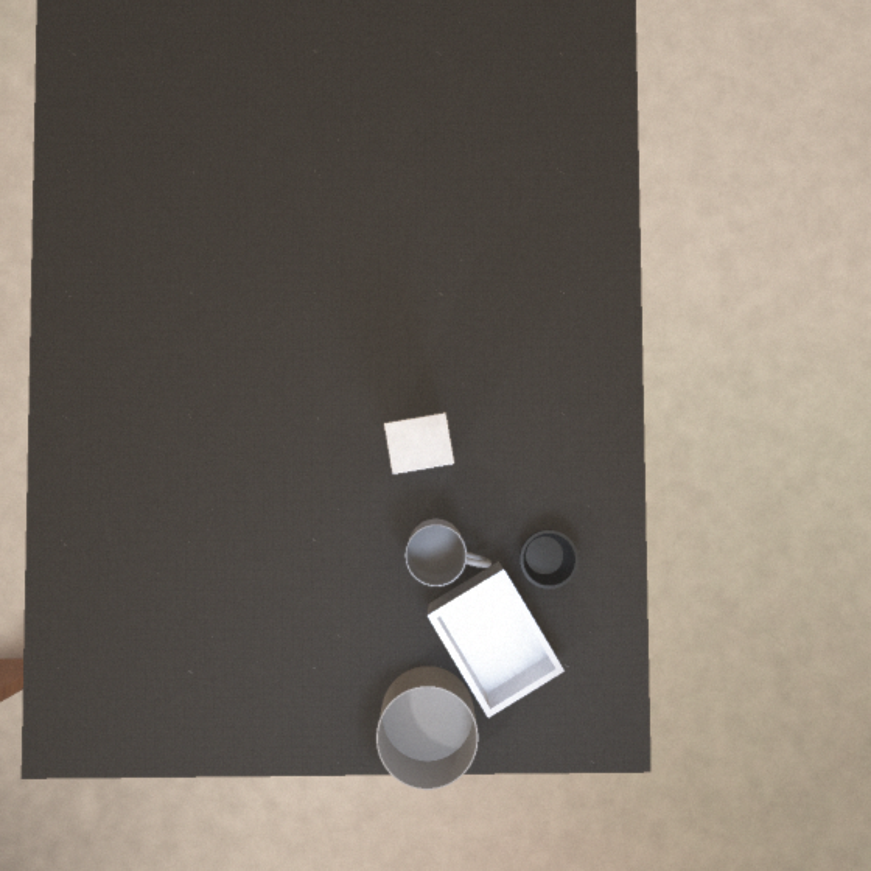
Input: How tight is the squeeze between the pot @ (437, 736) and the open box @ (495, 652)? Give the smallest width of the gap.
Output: ~1.5 cm
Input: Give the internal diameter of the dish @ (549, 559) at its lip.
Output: ~7.9 cm
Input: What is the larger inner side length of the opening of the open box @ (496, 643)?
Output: ~15.4 cm
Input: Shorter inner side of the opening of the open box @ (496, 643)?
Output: ~11.3 cm
